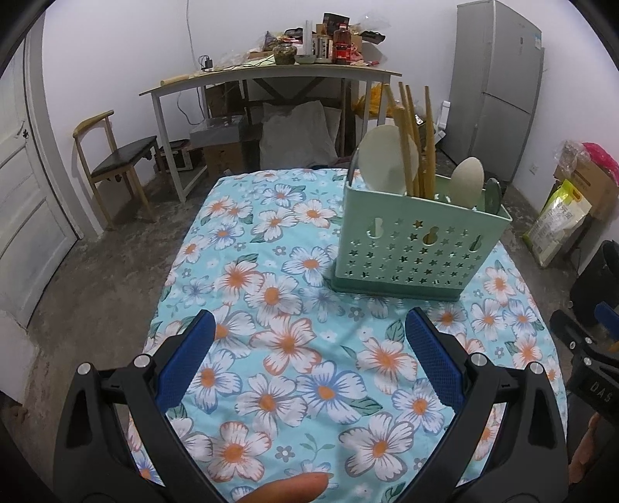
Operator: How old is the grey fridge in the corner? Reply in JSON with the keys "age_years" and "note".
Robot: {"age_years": null, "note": "The fridge's age can't be told from the photo."}
Operator: How far is the cluttered desk @ (271, 74) from where the picture was taken?
Robot: Approximately 0.771 meters
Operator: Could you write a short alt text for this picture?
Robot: A robot gripper reaches over a table with a blue floral cover and a green utensil holder in a cluttered room.
Operator: Depth of the dark green utensil @ (493, 195) from the viewer?
Robot: Approximately 0.201 meters
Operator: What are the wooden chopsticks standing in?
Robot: A green perforated holder
